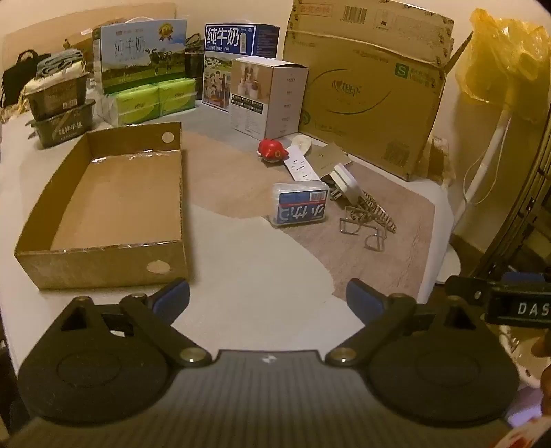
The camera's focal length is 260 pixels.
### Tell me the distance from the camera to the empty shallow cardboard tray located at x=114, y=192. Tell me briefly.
37.4cm.

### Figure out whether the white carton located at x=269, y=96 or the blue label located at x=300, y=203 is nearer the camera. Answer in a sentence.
It looks like the blue label is nearer.

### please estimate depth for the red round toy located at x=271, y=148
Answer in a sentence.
It's about 48.0cm away.

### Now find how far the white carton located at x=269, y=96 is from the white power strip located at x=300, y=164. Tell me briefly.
roughly 17.5cm

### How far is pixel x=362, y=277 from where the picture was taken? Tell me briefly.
31.0cm.

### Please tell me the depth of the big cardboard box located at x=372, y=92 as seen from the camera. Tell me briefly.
48.0cm, roughly.

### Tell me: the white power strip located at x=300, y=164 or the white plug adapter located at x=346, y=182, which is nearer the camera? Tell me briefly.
The white plug adapter, by the look of it.

